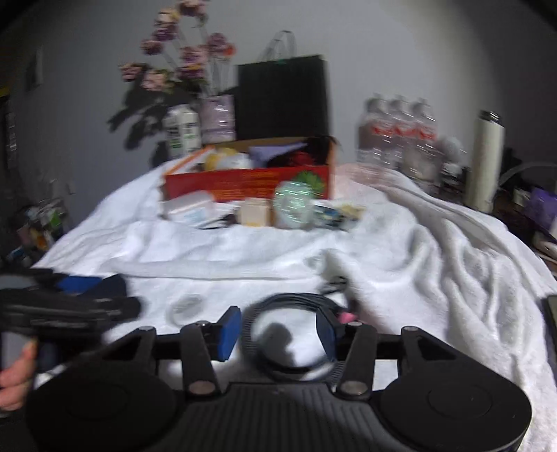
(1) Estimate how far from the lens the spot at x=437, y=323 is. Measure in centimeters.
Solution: 19.3cm
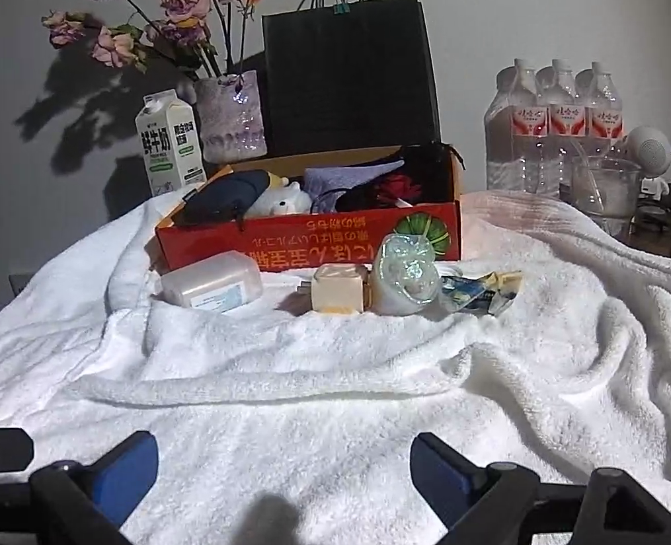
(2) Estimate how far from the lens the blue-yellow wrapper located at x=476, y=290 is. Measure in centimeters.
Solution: 35.4cm
